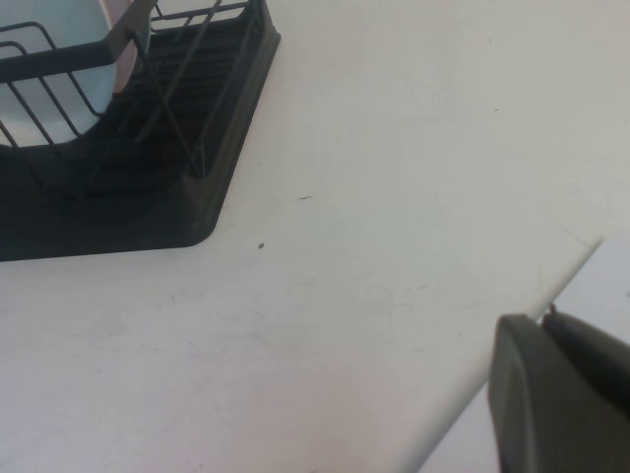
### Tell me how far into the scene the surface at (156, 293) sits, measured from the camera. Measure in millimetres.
approx. 336 millimetres

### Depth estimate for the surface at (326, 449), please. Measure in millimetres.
approx. 243 millimetres

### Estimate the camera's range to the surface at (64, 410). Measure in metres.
approx. 0.289 metres

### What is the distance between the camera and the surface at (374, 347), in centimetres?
approx. 27.5 centimetres

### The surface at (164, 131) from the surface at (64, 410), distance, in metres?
approx. 0.205 metres

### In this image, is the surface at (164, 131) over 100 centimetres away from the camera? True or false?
false

